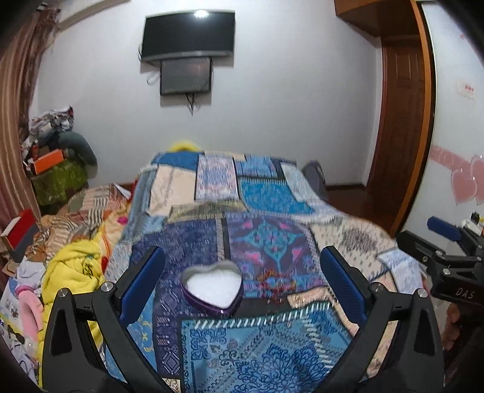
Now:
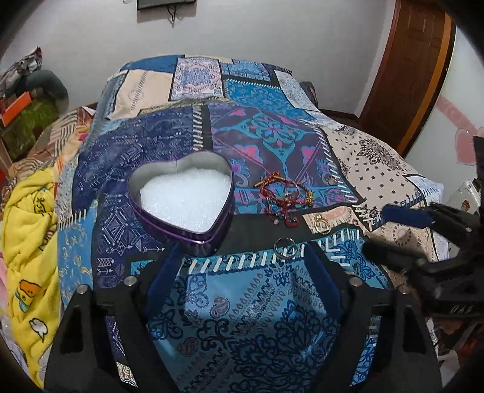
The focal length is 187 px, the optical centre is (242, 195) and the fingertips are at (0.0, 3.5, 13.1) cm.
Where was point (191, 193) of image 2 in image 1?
[218, 284]
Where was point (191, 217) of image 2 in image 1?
[218, 298]
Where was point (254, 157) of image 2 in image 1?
[257, 260]
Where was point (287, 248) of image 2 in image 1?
[273, 316]
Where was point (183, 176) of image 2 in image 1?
[212, 274]
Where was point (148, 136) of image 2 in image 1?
[185, 241]
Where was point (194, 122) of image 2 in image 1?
[217, 233]
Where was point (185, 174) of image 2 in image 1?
[214, 273]
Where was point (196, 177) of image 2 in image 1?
[220, 274]
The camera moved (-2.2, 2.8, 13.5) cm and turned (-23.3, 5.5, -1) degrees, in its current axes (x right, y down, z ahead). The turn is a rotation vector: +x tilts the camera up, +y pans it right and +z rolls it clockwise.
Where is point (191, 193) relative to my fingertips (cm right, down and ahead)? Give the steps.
Match in image 1: (218, 284)
Lens distortion: too large to triangulate
Depth by eye ≈ 16.0 cm
Right of the camera = (x - centre x) · depth / focal length = (191 - 242) · 16.0 / 187 = -4.4 cm
Down from the camera = (y - centre y) · depth / focal length = (193 - 195) · 16.0 / 187 = -0.2 cm
From the fingertips = (right, down, depth) - fingertips = (-4.4, -0.2, 16.0) - (0.0, 3.5, 13.1) = (-4.4, -3.7, 2.9) cm
If I closed now, would that point be between the fingertips? no
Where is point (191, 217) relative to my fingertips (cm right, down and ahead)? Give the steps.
Match in image 1: (218, 298)
Lens distortion: too large to triangulate
Depth by eye ≈ 13.7 cm
Right of the camera ≈ -3.9 cm
Down from the camera ≈ 1.7 cm
From the fingertips = (right, down, depth) - fingertips = (-3.9, 1.7, 13.7) - (0.0, 3.5, 13.1) = (-3.9, -1.8, 0.6) cm
If I closed now, would that point be between the fingertips? maybe
